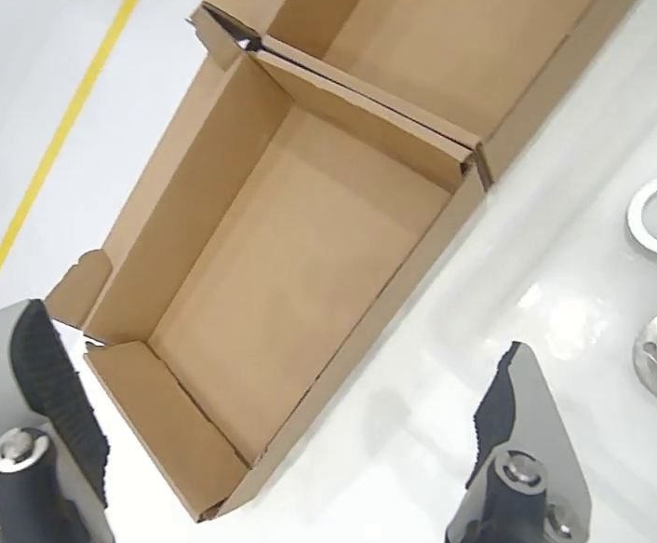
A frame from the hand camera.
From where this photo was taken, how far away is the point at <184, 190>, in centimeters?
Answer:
Along the camera's viewing axis, the point at <184, 190> is 41.6 cm out.
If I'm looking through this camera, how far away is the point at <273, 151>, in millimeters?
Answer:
The z-distance from the camera to the point at <273, 151> is 434 mm.
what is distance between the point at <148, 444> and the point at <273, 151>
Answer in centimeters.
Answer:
As the crow flies, the point at <148, 444> to the point at <273, 151> is 29.0 cm.
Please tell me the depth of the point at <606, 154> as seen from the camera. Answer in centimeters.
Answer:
In camera coordinates, the point at <606, 154> has a depth of 31.1 cm.
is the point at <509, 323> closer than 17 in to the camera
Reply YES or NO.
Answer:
YES
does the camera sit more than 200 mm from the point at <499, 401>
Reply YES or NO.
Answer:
NO
